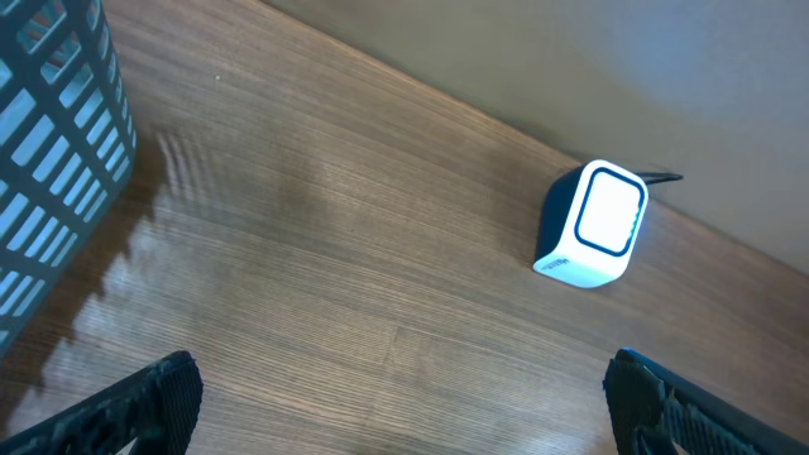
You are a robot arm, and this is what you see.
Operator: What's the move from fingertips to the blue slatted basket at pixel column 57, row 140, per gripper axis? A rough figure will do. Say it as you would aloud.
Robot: Left nineteen centimetres, up two centimetres and forward fifteen centimetres.
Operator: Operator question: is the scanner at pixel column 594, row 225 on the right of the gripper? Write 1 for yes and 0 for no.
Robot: 1
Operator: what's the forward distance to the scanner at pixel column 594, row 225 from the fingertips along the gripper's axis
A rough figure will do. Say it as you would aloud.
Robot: Thirty-one centimetres.
